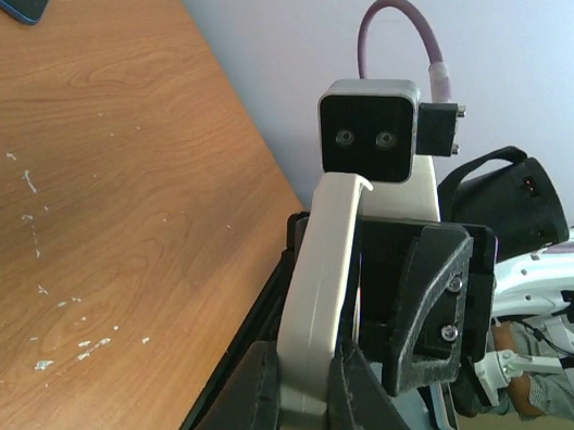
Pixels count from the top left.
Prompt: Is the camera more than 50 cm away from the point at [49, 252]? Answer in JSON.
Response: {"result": false}

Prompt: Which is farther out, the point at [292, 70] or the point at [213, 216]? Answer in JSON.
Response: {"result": "point at [292, 70]"}

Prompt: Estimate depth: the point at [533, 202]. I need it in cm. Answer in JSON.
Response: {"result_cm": 25.0}

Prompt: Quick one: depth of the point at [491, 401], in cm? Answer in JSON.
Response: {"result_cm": 133.5}

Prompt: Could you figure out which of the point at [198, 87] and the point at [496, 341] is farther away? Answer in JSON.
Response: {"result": "point at [496, 341]"}

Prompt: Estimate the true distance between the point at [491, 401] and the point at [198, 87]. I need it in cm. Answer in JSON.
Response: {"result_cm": 131.7}

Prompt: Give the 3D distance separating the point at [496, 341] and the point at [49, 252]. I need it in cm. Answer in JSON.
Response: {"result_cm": 139.8}

